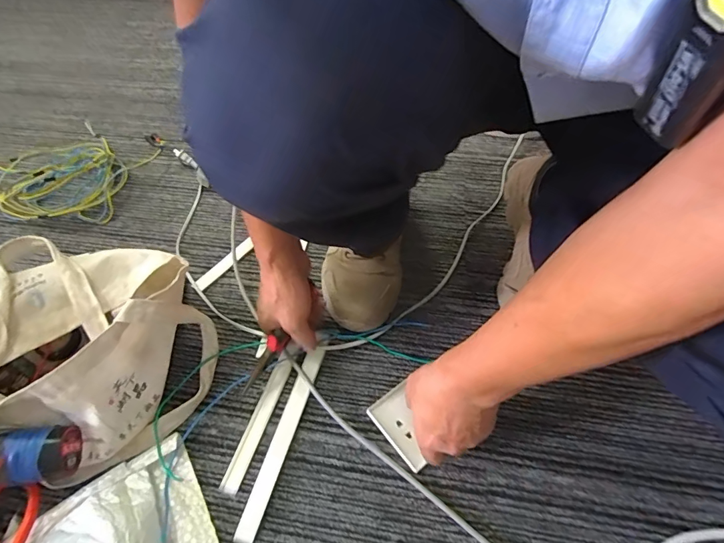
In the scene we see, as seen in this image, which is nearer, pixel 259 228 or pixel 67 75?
pixel 259 228

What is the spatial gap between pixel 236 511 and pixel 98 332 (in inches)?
9.76

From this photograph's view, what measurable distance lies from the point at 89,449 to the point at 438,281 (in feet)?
1.625

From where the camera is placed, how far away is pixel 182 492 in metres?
0.458

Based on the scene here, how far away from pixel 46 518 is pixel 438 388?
43.5 centimetres

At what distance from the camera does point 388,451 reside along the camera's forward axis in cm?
49.1

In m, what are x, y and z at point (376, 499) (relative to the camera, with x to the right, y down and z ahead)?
(0.014, 0.250, 0.464)

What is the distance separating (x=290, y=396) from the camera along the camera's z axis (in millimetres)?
514

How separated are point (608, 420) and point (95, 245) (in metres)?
0.773

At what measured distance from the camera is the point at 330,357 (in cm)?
55.5

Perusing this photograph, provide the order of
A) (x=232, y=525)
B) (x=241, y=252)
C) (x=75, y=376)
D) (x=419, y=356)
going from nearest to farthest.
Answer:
(x=75, y=376) → (x=232, y=525) → (x=419, y=356) → (x=241, y=252)

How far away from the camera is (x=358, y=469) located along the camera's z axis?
480 mm

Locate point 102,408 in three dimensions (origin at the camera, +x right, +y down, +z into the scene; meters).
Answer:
(-0.274, 0.144, 0.426)

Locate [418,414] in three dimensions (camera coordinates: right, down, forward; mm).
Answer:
(55, 142, 421)

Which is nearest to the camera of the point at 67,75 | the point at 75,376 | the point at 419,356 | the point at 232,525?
the point at 75,376

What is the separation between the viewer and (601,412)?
0.529m

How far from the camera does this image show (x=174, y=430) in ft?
1.620

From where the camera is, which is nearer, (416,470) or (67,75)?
(416,470)

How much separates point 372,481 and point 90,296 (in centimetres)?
37.6

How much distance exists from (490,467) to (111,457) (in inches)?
17.14

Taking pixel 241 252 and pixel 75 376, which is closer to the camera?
pixel 75 376

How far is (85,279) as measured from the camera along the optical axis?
0.459 m

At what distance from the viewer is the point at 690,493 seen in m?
0.480
